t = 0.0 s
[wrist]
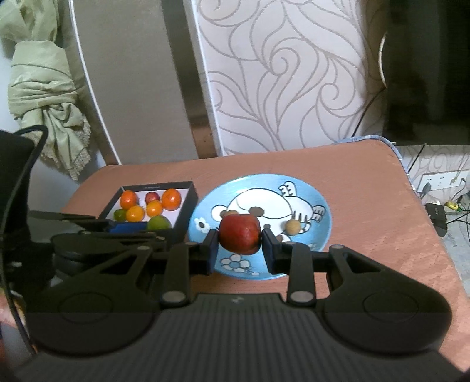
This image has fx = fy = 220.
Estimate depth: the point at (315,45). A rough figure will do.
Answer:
Close to 44 centimetres.
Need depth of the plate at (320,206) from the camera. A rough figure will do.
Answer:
I'd say 31 centimetres.
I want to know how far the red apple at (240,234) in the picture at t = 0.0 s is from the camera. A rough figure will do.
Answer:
Close to 14 centimetres.
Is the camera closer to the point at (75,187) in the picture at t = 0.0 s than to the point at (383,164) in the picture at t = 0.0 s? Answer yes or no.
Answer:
No
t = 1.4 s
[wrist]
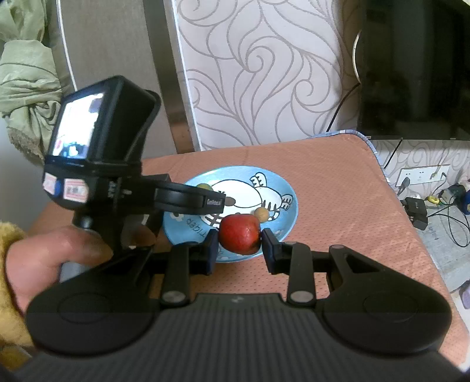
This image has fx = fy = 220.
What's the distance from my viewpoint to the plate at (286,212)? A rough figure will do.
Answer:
Its depth is about 32 centimetres.
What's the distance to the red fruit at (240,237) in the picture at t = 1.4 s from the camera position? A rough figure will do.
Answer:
It's about 13 centimetres away.
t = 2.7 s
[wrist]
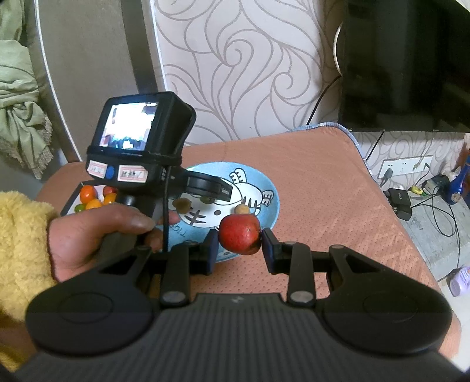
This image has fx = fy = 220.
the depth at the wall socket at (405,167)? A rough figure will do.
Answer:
75 centimetres.
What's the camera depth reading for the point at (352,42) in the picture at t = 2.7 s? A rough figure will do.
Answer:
Somewhere near 39 centimetres.
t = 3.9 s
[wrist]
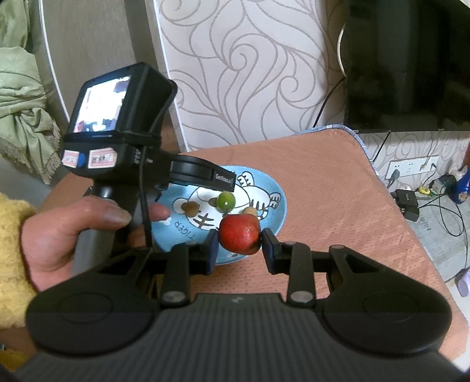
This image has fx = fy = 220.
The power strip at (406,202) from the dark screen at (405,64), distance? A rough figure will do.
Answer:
Around 59 centimetres, point to point.
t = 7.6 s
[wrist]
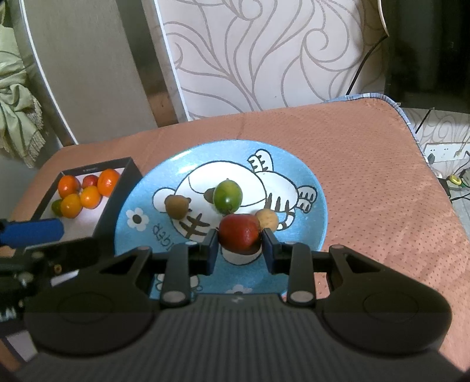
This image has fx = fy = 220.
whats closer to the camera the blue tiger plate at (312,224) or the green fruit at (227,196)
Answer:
I'd say the blue tiger plate.
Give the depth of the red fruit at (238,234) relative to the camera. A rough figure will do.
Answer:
Around 13 centimetres.
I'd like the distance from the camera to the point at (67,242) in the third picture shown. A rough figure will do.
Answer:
11 centimetres.
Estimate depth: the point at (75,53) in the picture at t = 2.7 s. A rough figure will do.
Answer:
Estimated at 38 centimetres.
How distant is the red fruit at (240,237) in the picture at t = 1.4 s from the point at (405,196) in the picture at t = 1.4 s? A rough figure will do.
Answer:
Approximately 98 centimetres.
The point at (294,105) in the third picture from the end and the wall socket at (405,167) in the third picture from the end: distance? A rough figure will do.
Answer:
They're about 62 centimetres apart.
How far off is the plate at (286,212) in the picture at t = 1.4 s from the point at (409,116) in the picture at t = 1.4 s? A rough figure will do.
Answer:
About 52 centimetres, straight-line.
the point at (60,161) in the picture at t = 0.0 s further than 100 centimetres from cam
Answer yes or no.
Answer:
No
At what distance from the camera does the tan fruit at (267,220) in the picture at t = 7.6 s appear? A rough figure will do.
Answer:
I'd estimate 19 centimetres.
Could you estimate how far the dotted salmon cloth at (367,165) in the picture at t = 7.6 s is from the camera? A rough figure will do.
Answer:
It's about 25 centimetres away.
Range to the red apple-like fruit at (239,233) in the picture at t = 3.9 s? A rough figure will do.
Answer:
I'd say 14 centimetres.
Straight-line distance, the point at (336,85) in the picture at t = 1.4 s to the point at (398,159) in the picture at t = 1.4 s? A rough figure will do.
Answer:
Around 40 centimetres.
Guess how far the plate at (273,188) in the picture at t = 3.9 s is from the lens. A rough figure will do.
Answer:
The plate at (273,188) in the picture at t = 3.9 s sits about 35 centimetres away.
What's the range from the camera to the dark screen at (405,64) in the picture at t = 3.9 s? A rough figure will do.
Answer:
40 centimetres.
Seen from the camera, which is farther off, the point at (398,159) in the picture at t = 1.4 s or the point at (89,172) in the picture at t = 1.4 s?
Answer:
The point at (398,159) in the picture at t = 1.4 s is further away.
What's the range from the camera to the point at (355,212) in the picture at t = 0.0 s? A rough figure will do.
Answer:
Roughly 32 centimetres.
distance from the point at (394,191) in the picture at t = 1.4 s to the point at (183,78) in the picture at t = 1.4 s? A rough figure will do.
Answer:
Estimated: 58 centimetres.
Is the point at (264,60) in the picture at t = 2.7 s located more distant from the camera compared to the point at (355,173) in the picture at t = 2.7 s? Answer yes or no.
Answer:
Yes
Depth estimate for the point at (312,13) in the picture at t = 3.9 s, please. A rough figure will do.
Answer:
42 centimetres, roughly.
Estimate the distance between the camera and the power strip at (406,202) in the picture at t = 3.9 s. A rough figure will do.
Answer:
I'd estimate 73 centimetres.
